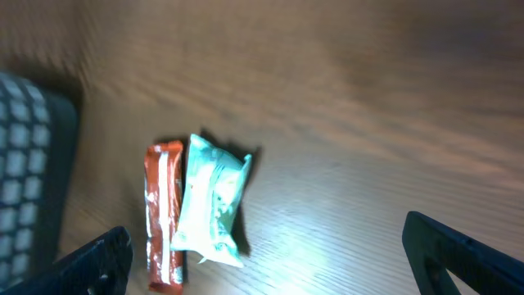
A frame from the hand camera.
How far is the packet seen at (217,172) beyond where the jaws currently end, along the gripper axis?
14.5 cm
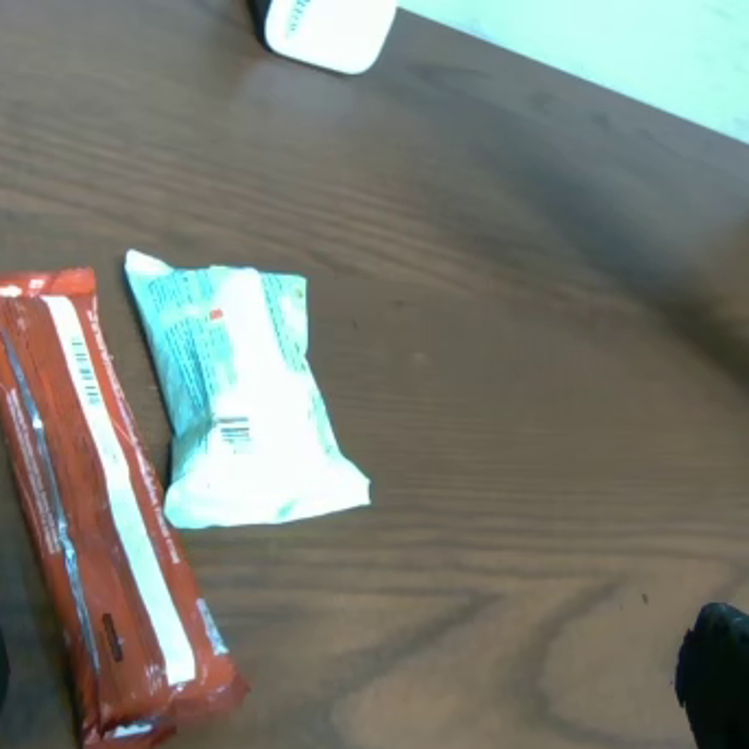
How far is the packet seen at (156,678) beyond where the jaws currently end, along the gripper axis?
8.0 cm
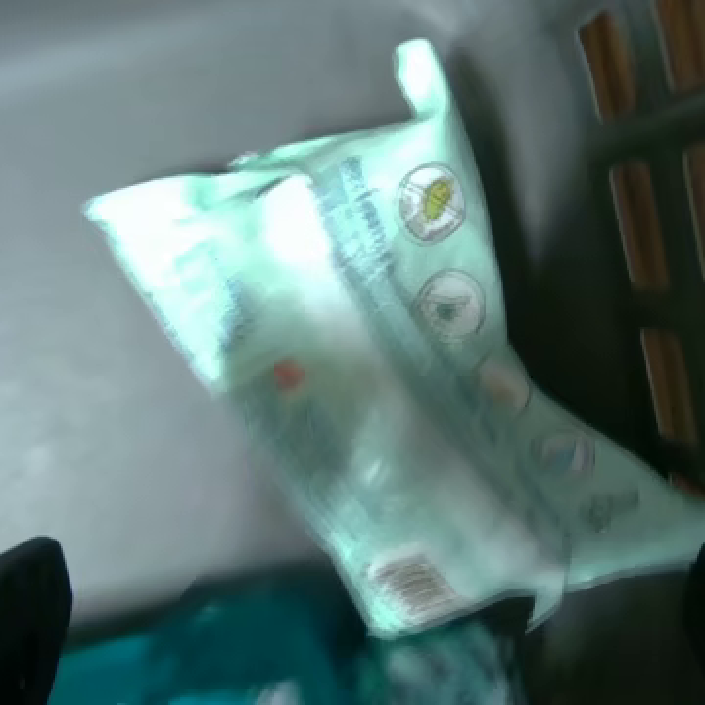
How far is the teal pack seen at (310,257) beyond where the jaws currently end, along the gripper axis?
4.6 cm
